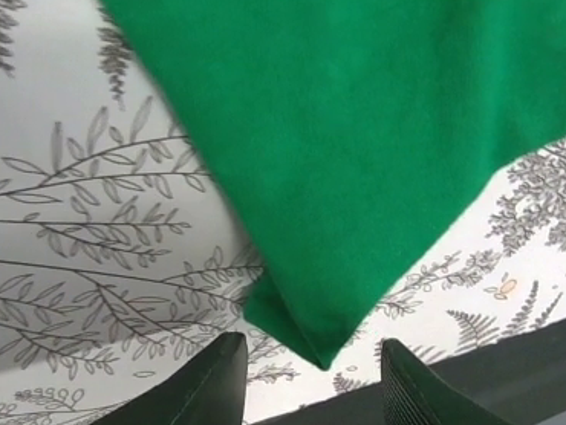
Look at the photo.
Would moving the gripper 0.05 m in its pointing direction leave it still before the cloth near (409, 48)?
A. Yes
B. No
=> B
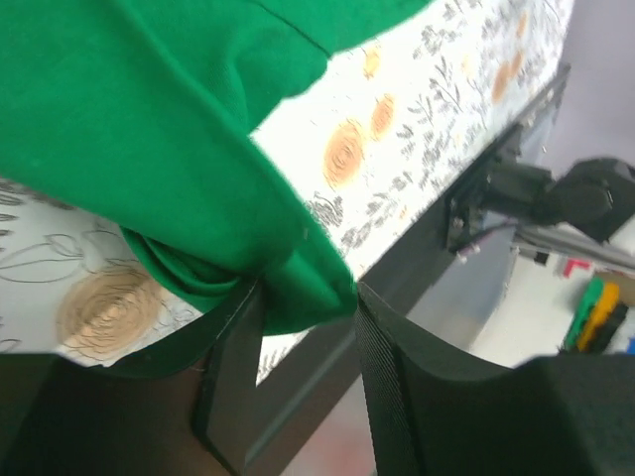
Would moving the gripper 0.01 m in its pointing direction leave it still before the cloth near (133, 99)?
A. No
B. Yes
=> B
